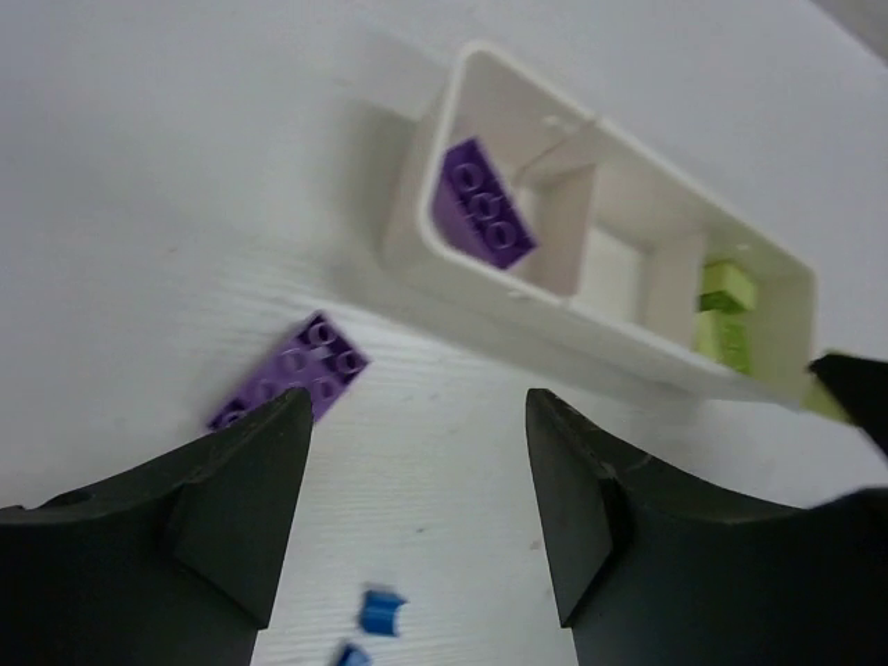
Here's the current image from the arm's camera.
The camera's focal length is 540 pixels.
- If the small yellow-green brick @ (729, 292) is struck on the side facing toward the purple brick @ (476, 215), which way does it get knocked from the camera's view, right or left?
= right
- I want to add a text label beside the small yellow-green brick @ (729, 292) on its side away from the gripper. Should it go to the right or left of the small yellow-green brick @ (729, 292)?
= right
